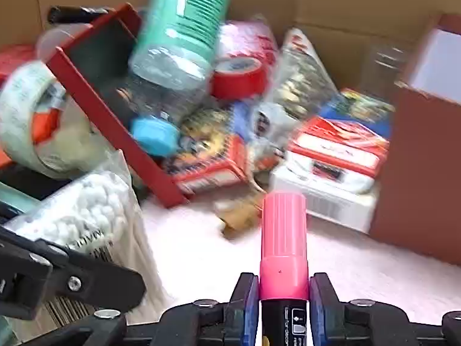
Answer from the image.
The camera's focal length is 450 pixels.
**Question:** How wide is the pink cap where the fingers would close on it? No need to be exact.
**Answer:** About 14 millimetres

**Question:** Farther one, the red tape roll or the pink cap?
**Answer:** The red tape roll

